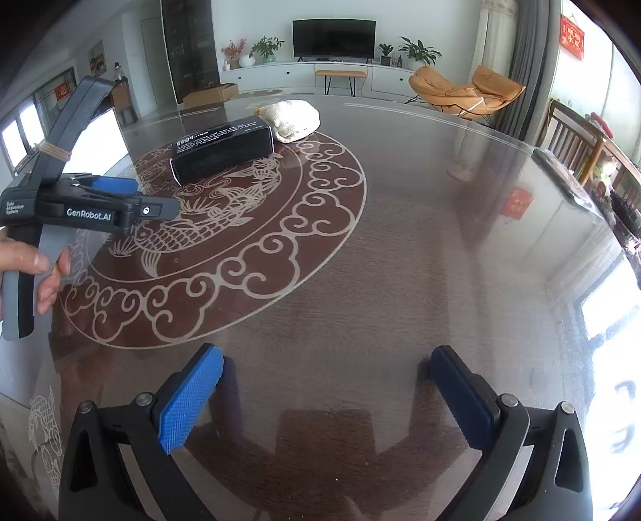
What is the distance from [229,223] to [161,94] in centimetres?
480.3

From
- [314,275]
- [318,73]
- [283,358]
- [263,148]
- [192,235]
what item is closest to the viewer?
[283,358]

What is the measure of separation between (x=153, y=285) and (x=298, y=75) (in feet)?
9.45

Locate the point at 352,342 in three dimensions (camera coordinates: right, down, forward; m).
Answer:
(0.014, 0.033, 0.119)

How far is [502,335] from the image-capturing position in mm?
117

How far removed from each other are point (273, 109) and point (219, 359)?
0.840 ft

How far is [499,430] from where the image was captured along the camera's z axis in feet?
0.16

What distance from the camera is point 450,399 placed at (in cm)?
8.3

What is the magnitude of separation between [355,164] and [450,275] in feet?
0.47

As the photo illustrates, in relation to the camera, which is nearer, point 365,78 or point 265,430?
point 265,430

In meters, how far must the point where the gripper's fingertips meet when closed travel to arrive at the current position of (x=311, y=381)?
0.03

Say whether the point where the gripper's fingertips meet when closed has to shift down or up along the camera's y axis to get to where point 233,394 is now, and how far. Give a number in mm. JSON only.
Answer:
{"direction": "down", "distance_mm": 21}

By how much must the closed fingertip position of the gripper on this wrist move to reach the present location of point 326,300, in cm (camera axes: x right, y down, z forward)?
(0.0, -2.3, 0.4)

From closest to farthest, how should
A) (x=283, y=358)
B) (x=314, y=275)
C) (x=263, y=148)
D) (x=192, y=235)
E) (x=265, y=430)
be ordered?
(x=265, y=430) < (x=283, y=358) < (x=314, y=275) < (x=192, y=235) < (x=263, y=148)

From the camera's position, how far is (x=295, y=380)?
10.8 cm

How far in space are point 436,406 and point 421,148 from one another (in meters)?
0.27

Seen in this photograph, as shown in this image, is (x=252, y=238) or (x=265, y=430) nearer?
(x=265, y=430)

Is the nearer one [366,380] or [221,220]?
[366,380]

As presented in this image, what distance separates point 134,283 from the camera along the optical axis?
139 millimetres

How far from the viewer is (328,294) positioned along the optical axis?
0.14 meters

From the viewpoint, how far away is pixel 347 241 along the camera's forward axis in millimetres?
159

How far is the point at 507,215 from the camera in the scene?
0.18 meters

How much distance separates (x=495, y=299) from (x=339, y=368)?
10.9 cm

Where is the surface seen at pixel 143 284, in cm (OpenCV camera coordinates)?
(-12.7, 0.7, 13.9)

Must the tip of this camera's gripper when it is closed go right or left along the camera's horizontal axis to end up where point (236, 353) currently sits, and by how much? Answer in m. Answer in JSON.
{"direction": "left", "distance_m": 0.045}

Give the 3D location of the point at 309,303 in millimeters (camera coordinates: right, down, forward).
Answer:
(-8, 15, 133)

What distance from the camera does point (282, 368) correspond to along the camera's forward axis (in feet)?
0.36
